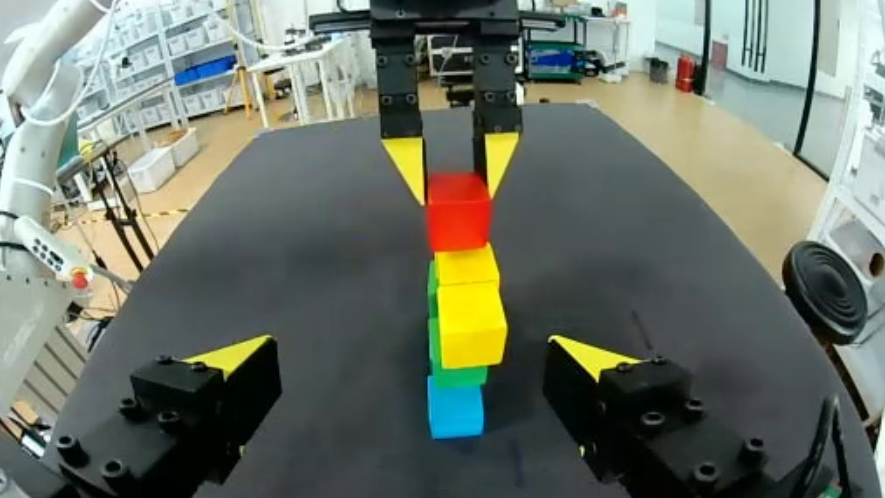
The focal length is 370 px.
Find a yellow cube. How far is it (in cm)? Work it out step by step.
Location: (470, 308)
Opposite edges: (441, 327), (505, 323)
Span in pixels = √((505 - 441)² + (327 - 323)²) = 64 px
Physical span ≈ 2.9 cm
Depth = focal length · physical span / span in pixels = 370 · 2.9 / 64 = 16.8 cm
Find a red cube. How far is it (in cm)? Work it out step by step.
Location: (458, 207)
Opposite edges: (459, 173), (459, 249)
Span in pixels = 249 - 173 = 76 px
Physical span ≈ 4.0 cm
Depth = focal length · physical span / span in pixels = 370 · 4.0 / 76 = 19.5 cm
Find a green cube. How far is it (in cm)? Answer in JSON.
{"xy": [445, 378], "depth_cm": 18.6}
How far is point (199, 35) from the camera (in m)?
3.360
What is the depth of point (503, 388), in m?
0.217
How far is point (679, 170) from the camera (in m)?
1.902
